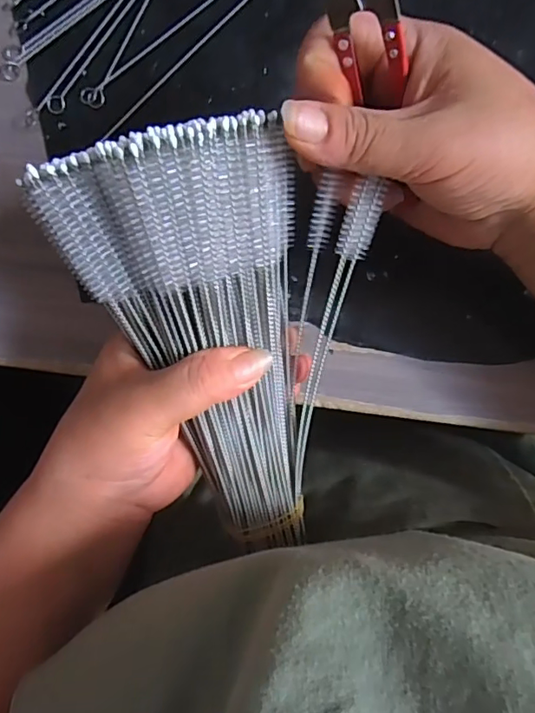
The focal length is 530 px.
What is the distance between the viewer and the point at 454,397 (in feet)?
0.925

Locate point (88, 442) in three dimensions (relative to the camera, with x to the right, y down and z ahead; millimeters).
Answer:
(-75, 36, 219)

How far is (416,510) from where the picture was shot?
0.290 m

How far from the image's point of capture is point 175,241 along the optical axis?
216mm

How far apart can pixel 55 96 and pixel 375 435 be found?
11.89 inches

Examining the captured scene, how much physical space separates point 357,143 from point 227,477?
0.532 ft

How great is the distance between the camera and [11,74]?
32.1 cm

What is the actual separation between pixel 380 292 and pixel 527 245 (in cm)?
8.7

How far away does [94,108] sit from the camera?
0.312m

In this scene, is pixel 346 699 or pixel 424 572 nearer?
pixel 346 699

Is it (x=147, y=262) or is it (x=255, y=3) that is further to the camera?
(x=255, y=3)

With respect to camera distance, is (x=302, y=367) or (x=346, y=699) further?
(x=302, y=367)

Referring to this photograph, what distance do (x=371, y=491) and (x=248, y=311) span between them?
5.75 inches

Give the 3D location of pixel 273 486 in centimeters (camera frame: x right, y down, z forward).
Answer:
(0.3, 6.6, 26.7)

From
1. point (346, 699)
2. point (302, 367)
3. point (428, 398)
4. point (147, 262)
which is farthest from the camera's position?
point (428, 398)

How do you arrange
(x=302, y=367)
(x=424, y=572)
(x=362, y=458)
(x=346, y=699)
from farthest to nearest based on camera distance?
(x=362, y=458), (x=302, y=367), (x=424, y=572), (x=346, y=699)

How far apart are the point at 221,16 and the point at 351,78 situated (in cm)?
14.4

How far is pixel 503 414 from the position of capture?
0.280 m

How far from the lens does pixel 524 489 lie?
1.015ft

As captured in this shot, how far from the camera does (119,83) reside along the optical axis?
310 millimetres

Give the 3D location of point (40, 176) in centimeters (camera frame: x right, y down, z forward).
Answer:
(-8.2, -6.5, 18.7)

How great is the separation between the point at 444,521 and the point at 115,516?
0.556 ft

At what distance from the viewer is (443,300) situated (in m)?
0.282
